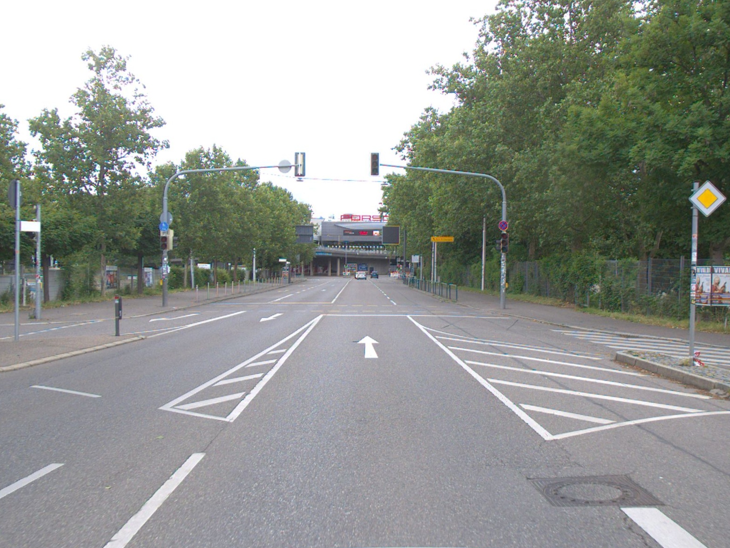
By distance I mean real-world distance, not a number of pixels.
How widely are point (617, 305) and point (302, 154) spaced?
14.9 meters

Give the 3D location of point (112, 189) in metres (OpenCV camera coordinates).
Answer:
(-11.65, -3.73, 35.03)

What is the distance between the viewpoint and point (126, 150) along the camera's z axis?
38660 millimetres

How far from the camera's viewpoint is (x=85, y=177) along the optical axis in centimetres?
3475

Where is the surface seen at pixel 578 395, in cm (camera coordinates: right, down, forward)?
(279, 150, 973)

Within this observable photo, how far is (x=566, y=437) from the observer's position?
7.17 meters

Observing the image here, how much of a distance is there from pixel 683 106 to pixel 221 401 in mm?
20037

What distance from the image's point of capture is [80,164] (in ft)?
111

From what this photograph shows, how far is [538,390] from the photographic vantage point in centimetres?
1016

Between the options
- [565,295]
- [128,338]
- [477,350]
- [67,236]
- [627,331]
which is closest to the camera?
[477,350]

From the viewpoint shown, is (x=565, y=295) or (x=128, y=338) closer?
(x=128, y=338)

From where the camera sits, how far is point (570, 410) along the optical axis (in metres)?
8.68

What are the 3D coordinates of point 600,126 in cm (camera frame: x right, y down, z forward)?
(758, -453, 2400)

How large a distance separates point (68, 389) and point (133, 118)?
28.9 meters

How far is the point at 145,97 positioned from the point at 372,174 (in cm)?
1170

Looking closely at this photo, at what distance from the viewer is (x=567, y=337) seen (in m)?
20.0

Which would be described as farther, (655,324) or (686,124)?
(655,324)

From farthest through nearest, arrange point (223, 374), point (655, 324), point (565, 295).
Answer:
1. point (565, 295)
2. point (655, 324)
3. point (223, 374)

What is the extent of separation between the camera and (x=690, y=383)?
11.3 meters

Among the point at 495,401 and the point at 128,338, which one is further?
the point at 128,338

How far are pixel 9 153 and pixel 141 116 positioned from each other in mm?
29400

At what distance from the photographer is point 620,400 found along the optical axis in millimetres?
9315

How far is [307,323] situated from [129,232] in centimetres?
1704
